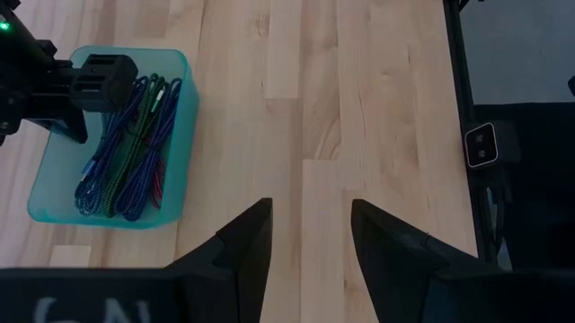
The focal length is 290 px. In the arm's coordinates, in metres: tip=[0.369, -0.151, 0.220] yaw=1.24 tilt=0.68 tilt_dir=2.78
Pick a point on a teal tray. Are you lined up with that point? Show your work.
Teal tray: pixel (66, 157)
Spot straight below the gripper: (294, 247)
Gap right in the image ≈ -0.260 m
Gap up in the image ≈ 0.097 m
Image right, in the arm's axes = (cos(yaw), sin(yaw)) = (cos(1.24), sin(1.24)) = (0.325, 0.946)
Image up, in the arm's axes = (-sin(yaw), cos(yaw)) = (-0.946, 0.325)
Move = gap right × image right + gap up × image up = -0.260 × (0.325, 0.946) + 0.097 × (-0.946, 0.325) = (-0.176, -0.214) m
Target = tip + move = (0.369, -0.151) + (-0.176, -0.214) = (0.193, -0.365) m
Length of the move = √((-0.176)² + (-0.214)²) = 0.277 m
Lined up (within 0.02 m)? 0.277 ≥ 0.02, so no
